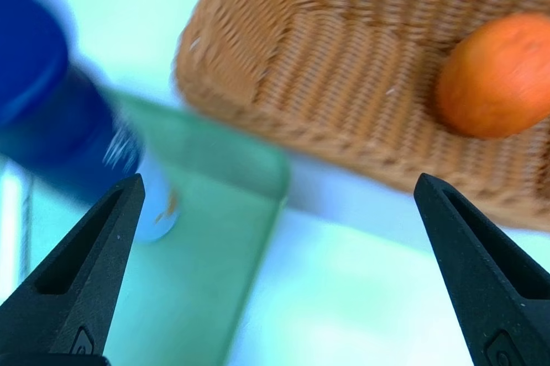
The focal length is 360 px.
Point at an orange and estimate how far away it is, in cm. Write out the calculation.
Position in the image: (508, 73)
Edge pixels: (488, 22), (524, 130)
Span in pixels = √((524 - 488)² + (130 - 22)²) = 114 px
Physical span ≈ 7.2 cm
Distance from the camera = focal length × physical span / span in pixels = 360 × 7.2 / 114 = 22.7 cm
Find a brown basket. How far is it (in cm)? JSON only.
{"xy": [312, 70], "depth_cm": 29.2}
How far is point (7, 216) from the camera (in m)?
0.258
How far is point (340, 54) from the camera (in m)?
0.298
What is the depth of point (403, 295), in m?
0.251
